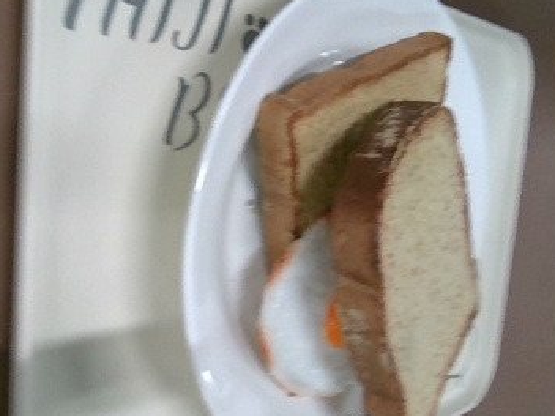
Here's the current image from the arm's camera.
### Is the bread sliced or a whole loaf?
Sliced

### How far is the plate seen at [230, 286] away from the fried egg seen at [301, 322]? Use a full sentence.
The distance of the plate seen at [230, 286] from the fried egg seen at [301, 322] is about 3.4 centimeters.

### Guess how far the plate seen at [230, 286] is from the lens. Use a full sentence.
The distance from the camera to the plate seen at [230, 286] is 26.4 centimeters.

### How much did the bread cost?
Can't tell from the photo

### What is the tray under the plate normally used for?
Carrying food and dishes

### What's the camera's distance to the point at [150, 230]? Use a full sentence.
The distance between the camera and the point at [150, 230] comes out to 22.9 centimeters.

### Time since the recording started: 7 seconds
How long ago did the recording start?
7 seconds

### Tell me whether the point at [552, 0] is closer to the camera than the fried egg seen at [301, 322]. Write 1 for yes and 0 for no.
0

